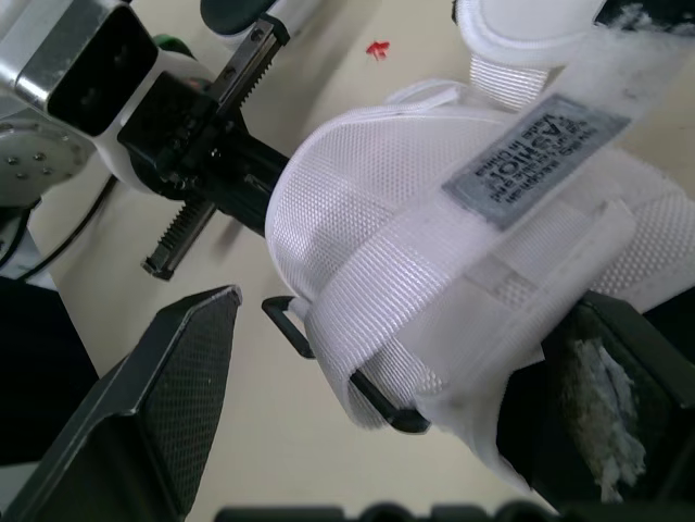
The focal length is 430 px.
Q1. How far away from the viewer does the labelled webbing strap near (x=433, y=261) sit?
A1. Roughly 8.0 cm.

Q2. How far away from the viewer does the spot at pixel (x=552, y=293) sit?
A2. Roughly 8.1 cm.

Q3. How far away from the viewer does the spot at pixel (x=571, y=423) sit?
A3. Roughly 7.9 cm.

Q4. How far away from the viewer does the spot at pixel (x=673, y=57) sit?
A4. Roughly 7.5 cm.

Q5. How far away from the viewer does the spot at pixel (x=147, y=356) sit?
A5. Roughly 6.8 cm.

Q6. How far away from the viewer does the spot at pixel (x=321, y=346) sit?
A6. Roughly 9.6 cm.

